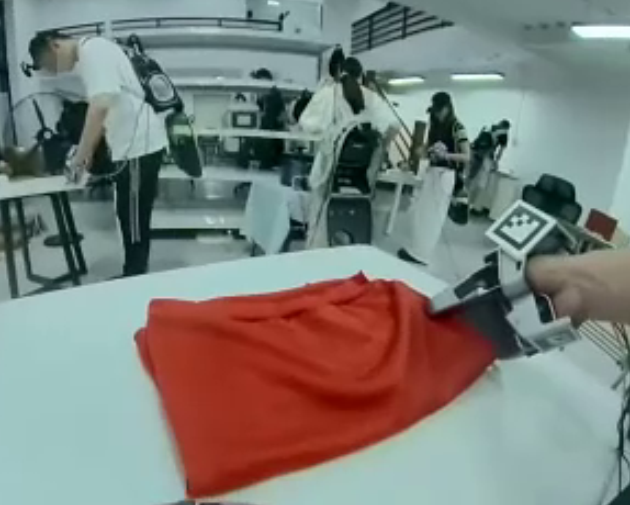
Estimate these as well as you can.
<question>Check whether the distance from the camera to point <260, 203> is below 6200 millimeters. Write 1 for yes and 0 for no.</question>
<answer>1</answer>
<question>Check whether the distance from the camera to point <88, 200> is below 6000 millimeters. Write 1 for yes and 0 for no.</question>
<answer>1</answer>
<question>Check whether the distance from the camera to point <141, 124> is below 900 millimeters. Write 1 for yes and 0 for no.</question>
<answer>0</answer>
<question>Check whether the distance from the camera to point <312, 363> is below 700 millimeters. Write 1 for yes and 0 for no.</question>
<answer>1</answer>
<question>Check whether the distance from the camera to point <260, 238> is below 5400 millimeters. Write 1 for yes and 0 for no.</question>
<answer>1</answer>
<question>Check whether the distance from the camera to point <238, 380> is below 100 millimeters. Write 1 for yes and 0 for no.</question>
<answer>0</answer>
